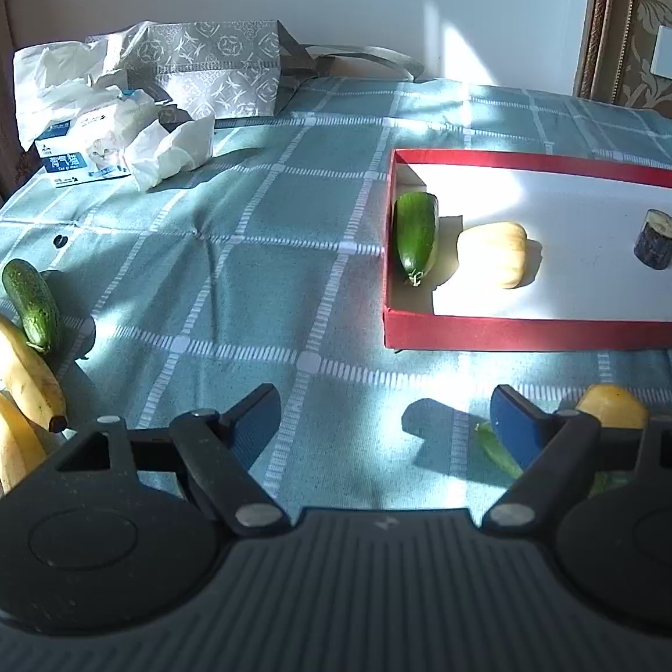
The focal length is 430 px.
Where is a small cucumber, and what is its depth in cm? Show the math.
Location: (417, 209)
Edges: (395, 239), (437, 239)
Apparent size = 437 − 395 = 42 px
Actual size ≈ 2.7 cm
Distance from the camera = focal length × actual size / apparent size = 430 × 2.7 / 42 = 27.6 cm
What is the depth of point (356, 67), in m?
0.696
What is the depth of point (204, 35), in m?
0.413
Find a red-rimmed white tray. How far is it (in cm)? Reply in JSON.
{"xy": [585, 293], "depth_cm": 28.3}
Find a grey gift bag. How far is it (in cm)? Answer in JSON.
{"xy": [230, 70], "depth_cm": 45.0}
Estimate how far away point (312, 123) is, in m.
0.467
